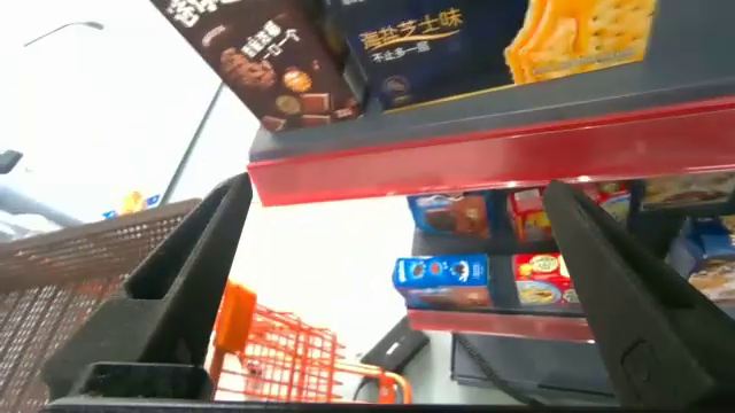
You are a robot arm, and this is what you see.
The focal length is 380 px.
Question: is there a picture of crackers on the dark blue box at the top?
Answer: yes, there is

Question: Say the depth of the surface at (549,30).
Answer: 18.2 centimeters

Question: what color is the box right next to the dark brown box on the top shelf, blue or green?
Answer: blue

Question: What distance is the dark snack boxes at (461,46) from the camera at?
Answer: 19.6 centimeters

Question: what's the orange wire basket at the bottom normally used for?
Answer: carrying or holding items

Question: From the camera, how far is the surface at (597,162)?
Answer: 20.0 centimeters

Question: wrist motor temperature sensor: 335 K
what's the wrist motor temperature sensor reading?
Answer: the wrist motor temperature sensor reads 335 K.

